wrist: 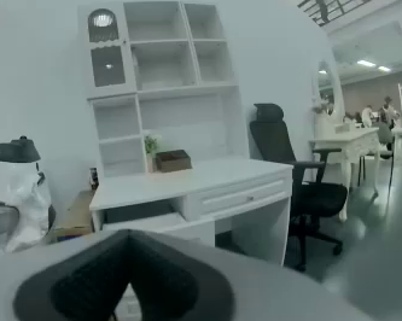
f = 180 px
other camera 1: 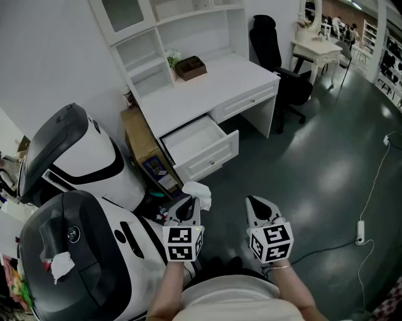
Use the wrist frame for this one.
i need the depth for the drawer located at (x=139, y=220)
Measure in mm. 751 mm
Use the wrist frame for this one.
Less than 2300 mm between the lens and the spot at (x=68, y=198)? yes
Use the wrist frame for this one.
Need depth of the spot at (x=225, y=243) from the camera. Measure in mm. 1545 mm
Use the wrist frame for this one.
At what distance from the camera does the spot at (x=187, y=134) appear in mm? 1344 mm
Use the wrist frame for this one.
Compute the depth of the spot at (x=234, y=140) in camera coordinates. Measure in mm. 1389 mm
